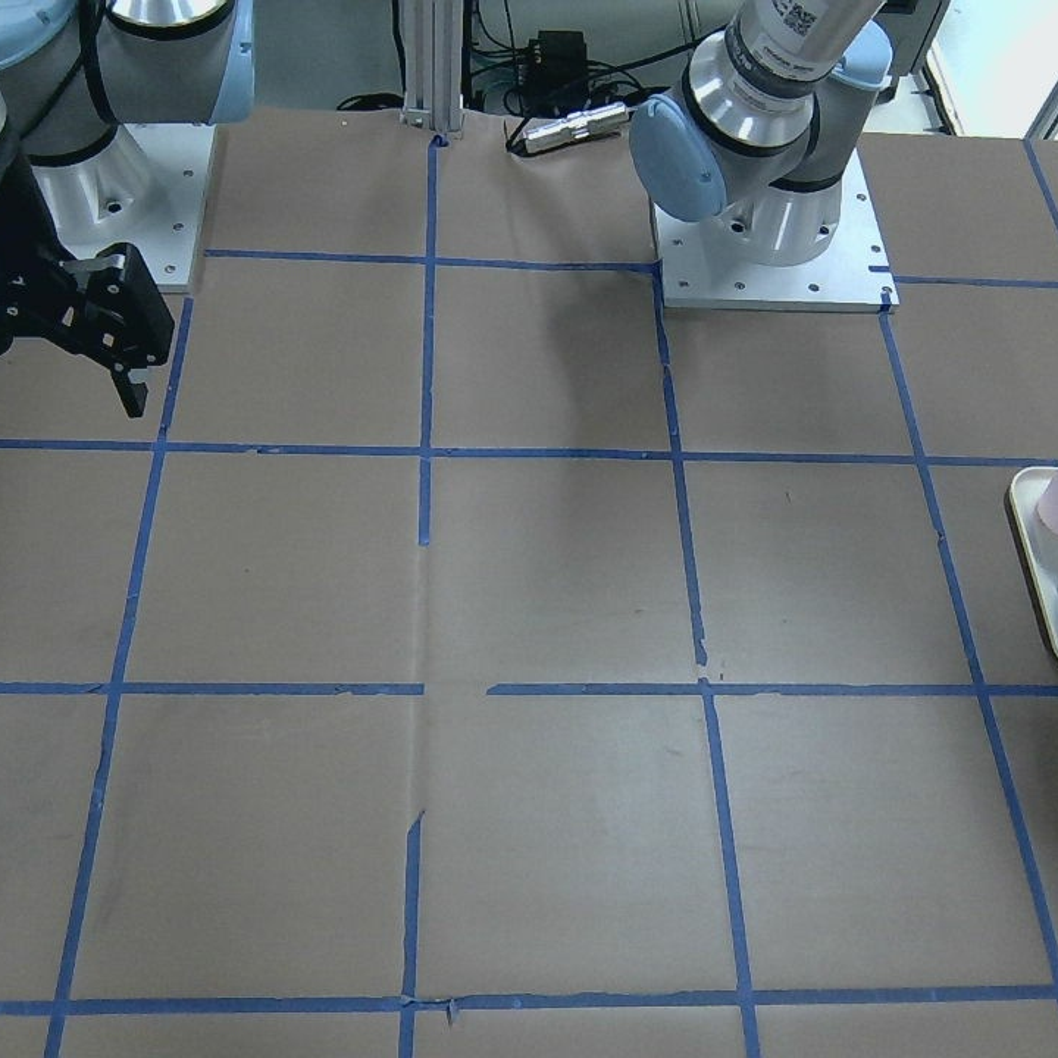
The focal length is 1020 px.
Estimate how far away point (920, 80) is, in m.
2.251
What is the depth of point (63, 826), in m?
0.787
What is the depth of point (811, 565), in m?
0.932
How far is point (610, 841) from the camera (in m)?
0.799
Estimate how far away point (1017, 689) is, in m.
0.875
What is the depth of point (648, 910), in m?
0.772
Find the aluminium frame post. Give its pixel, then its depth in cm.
(434, 53), 110.8 cm
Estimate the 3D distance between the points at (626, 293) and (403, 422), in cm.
28.7
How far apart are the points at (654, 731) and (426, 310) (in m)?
0.489
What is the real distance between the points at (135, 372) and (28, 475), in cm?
47.3
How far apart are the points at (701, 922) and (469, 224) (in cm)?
74.5
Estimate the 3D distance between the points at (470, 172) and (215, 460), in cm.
46.1
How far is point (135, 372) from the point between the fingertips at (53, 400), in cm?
6.5
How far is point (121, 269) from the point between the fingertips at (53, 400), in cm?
12.0
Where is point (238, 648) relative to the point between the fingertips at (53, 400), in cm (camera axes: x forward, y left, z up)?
29.4, -2.7, -17.0
